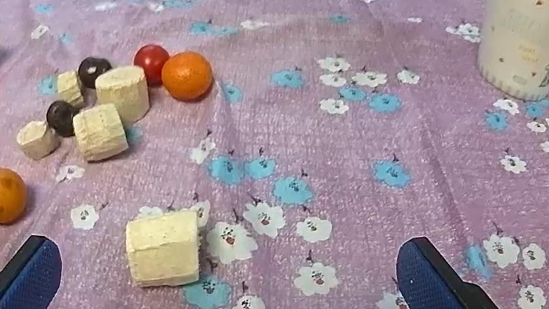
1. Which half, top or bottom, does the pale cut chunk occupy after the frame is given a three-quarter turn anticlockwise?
Top
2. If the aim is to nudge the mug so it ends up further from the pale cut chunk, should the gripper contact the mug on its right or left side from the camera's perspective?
Left
